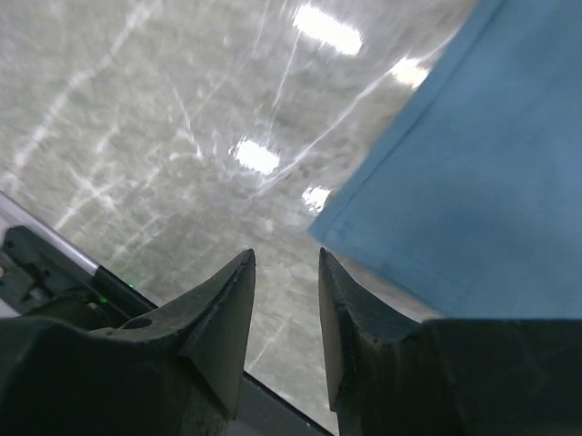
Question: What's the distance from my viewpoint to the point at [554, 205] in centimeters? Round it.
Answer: 18 centimeters.

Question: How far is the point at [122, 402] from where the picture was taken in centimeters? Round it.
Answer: 5 centimeters.

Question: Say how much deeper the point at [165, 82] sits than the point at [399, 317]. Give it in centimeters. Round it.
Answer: 14 centimeters.

